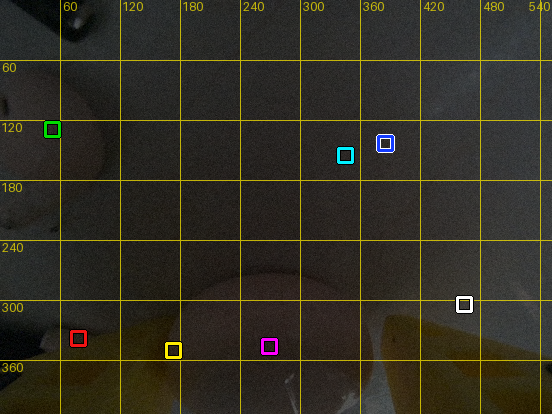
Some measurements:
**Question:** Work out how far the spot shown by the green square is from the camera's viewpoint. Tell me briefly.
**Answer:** 51 mm.

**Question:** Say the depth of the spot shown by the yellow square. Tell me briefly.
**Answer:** Looks like 70 mm.

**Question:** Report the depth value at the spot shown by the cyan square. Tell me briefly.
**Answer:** The depth is 63 mm.

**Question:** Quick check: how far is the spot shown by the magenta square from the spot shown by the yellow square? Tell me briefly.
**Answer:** 21 mm

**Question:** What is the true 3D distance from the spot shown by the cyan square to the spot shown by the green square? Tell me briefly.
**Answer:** That's roughly 48 mm.

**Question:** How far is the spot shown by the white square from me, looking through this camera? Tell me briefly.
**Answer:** Around 92 mm.

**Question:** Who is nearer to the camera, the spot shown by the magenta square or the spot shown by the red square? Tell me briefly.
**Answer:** The spot shown by the magenta square is closest.

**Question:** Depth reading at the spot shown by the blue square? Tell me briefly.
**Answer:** It's about 62 mm away.

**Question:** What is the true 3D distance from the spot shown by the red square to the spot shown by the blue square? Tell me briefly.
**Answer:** approx 91 mm

